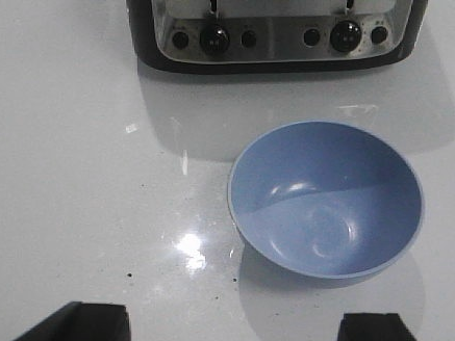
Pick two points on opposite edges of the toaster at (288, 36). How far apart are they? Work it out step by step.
Physical size ≈ 25.3 cm
Edge pixels: (132, 36), (416, 36)
Size in the image = 416 − 132 = 284 px
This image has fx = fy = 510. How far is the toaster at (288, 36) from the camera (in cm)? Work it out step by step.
Distance = focal length × physical size / size in the image = 510 × 25.3 / 284 = 45.4 cm
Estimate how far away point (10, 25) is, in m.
0.53
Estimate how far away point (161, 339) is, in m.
0.35
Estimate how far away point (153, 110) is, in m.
0.47
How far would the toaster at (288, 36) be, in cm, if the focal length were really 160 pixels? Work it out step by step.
Distance = focal length × physical size / size in the image = 160 × 25.3 / 284 = 14.3 cm
